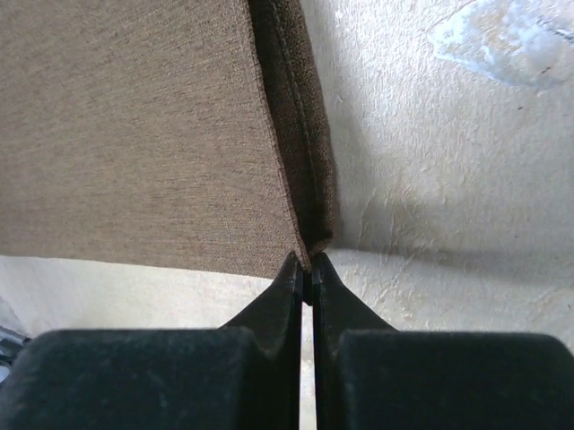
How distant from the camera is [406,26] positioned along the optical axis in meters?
0.10

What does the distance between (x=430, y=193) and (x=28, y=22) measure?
0.19 m

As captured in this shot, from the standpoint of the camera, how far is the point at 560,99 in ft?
0.31

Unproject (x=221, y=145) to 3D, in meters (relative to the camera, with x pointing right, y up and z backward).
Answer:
(-0.025, 0.027, -0.156)

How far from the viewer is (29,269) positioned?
1.169 feet

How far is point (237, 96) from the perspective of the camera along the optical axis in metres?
0.14

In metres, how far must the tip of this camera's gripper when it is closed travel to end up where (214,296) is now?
0.09

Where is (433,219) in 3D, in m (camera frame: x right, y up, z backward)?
(0.050, -0.001, -0.128)

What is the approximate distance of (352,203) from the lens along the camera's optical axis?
14.2cm

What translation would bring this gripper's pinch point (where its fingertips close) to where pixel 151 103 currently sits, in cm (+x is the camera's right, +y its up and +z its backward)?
(-6.4, 6.4, -1.7)

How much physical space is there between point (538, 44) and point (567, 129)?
2.3 cm

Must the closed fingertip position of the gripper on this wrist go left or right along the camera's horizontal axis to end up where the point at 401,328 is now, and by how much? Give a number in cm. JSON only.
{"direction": "right", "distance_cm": 4.1}

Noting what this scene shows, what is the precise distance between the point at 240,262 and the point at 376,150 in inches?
3.57

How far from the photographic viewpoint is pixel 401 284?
0.15 m

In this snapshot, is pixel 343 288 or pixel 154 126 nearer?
pixel 343 288

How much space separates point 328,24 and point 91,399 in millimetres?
113

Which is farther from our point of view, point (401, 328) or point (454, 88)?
point (401, 328)

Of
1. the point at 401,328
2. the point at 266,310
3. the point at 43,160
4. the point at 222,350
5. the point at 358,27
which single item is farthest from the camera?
the point at 43,160

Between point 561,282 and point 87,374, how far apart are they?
0.435 ft

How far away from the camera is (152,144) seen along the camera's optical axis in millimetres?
180

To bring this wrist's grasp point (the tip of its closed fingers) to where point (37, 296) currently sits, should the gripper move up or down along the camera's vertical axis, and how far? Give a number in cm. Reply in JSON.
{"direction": "down", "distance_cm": 6.1}

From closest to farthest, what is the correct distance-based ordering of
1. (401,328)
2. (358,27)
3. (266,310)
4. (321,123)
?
(266,310) → (358,27) → (321,123) → (401,328)

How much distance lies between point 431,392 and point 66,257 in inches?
12.56

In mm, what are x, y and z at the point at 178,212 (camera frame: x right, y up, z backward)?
(-53, 1, -195)

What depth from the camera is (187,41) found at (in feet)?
0.46

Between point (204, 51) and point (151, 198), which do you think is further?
point (151, 198)

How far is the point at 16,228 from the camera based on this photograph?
1.038ft
